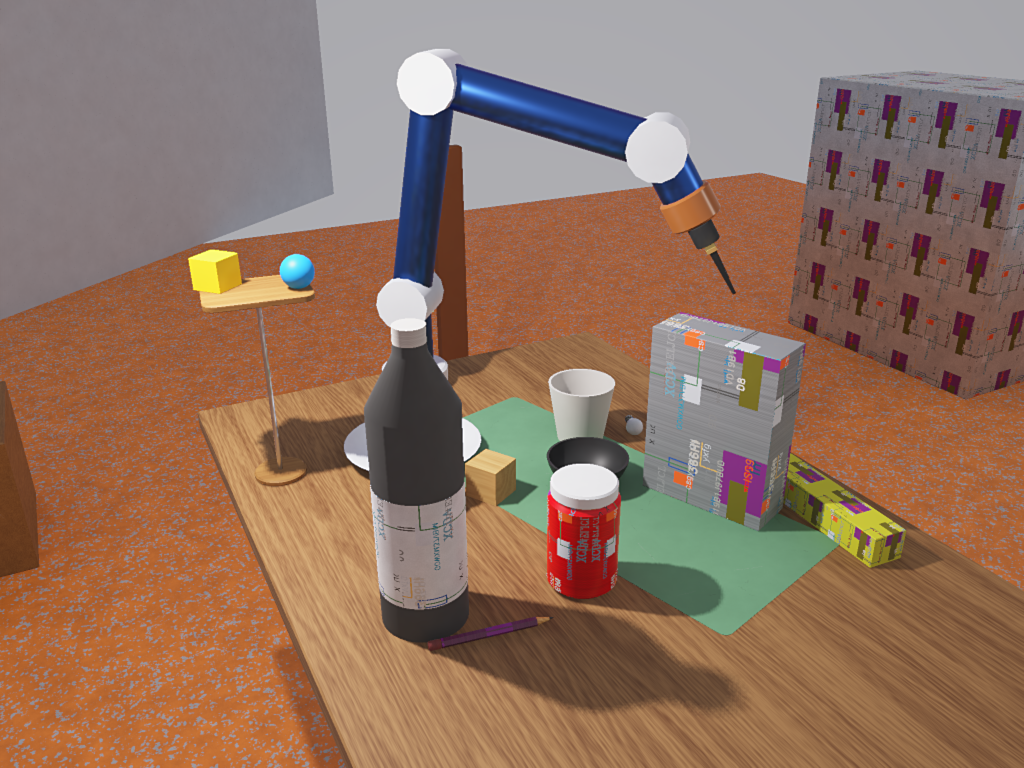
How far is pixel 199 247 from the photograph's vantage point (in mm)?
5098

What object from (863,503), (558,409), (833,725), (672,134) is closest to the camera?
(833,725)

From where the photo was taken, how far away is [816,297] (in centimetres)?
371.0

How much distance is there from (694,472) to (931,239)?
2.57 metres

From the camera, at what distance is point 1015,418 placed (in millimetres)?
3032

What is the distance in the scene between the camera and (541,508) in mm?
1055

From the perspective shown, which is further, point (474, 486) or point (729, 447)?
point (474, 486)

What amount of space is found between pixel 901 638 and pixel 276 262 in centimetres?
440.2

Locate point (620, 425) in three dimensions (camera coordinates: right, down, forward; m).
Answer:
(0.156, 0.060, 1.253)

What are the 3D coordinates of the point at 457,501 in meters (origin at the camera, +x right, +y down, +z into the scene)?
(-0.050, 0.108, 0.802)

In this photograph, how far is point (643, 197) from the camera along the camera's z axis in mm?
6196

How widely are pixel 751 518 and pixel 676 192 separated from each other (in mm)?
431

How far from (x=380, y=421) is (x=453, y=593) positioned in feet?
0.64

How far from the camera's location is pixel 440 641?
2.725ft

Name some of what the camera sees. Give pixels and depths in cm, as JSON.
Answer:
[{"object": "pencil", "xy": [485, 633], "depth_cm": 84.3}]

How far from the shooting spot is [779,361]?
919mm

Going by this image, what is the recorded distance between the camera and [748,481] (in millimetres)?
994

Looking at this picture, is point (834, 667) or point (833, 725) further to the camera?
point (834, 667)
